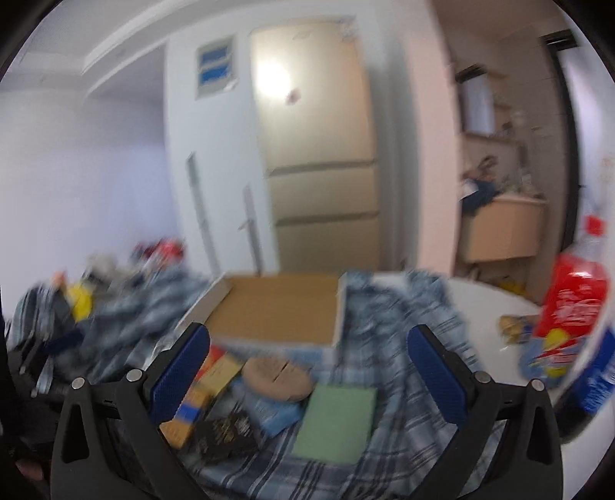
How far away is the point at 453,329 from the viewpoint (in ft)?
0.900

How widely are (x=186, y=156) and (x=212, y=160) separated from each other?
240 millimetres

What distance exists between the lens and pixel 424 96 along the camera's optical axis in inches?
34.96

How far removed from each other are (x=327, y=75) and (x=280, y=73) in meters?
0.222

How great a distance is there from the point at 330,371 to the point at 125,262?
3.124m

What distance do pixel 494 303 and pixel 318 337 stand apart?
1.124 ft

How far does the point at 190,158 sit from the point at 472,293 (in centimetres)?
186.2

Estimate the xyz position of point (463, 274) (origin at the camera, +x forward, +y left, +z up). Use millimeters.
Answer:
(1617, -1279, -139)

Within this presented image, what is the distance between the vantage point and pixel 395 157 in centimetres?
143.4

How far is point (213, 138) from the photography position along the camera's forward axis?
57.87 inches

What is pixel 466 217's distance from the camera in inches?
44.57

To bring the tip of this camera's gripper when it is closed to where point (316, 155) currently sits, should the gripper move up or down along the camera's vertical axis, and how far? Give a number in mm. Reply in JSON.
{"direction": "up", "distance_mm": 495}

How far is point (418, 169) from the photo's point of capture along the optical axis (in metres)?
1.078

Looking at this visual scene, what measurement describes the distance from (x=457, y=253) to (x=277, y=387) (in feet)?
4.811

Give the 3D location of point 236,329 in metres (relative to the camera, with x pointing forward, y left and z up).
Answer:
(0.363, 0.114, -0.119)

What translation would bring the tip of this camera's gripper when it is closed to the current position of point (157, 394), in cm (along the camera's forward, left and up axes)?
(-7.2, 5.1, -1.0)

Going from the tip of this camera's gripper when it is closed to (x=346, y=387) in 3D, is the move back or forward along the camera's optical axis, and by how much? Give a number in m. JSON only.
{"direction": "forward", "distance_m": 0.109}

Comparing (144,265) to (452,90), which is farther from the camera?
(144,265)

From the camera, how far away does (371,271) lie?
1190mm

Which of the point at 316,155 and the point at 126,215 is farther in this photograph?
the point at 126,215

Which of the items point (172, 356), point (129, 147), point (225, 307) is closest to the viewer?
point (172, 356)

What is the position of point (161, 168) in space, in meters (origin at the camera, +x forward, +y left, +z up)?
(2.848, 2.152, 1.315)

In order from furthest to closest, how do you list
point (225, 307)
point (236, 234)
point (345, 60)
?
point (236, 234), point (345, 60), point (225, 307)

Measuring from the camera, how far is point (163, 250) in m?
2.605

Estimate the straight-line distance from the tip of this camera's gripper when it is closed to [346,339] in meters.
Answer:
0.224

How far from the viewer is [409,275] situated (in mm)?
467
